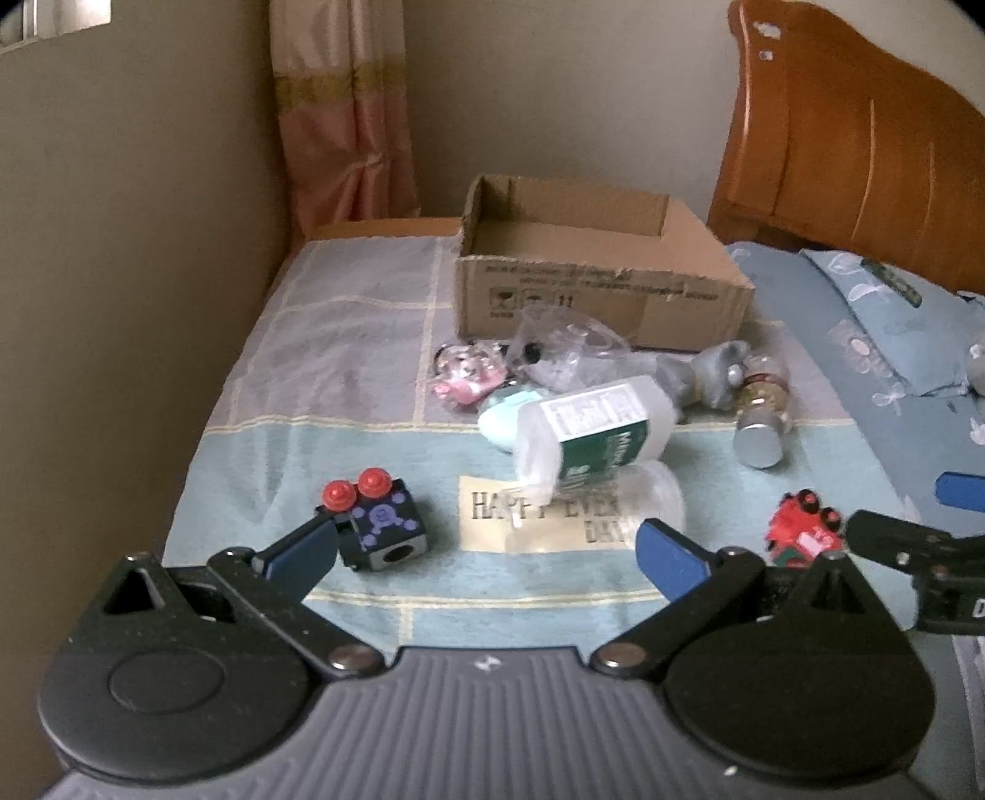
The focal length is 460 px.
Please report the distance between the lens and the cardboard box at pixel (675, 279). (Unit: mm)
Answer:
325 millimetres
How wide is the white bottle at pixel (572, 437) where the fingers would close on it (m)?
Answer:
0.049 metres
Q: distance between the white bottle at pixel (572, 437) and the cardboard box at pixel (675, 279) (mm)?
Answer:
183 millimetres
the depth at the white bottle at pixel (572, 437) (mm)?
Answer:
229 millimetres
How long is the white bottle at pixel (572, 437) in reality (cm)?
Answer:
10.0 centimetres
